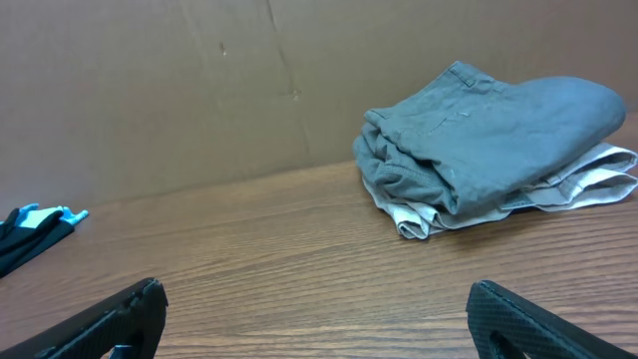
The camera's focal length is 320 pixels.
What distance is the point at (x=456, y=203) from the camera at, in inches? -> The depth is 13.3 in.
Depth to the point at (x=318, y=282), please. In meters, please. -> About 0.359 m.
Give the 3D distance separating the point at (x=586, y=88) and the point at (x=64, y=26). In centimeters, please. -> 80.3 cm
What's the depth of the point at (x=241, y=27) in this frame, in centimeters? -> 55.3 cm.
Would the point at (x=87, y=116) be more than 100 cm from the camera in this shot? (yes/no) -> no
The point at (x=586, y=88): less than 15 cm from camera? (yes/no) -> no
